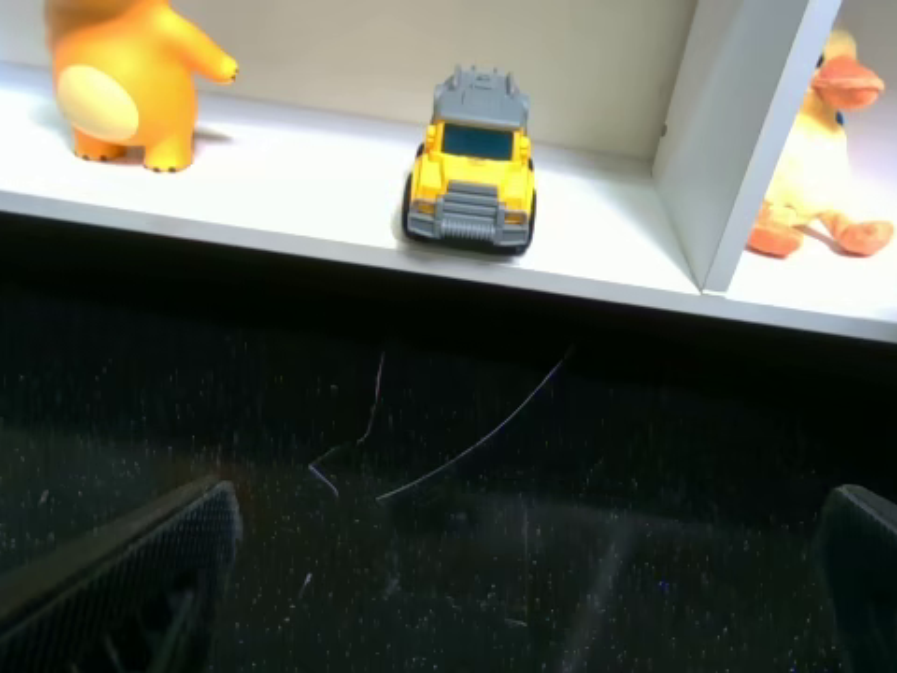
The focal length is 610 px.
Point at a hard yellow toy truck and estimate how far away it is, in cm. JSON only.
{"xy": [473, 167], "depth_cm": 26.9}
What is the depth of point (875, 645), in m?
0.08
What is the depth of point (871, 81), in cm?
31.6
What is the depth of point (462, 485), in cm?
29.9
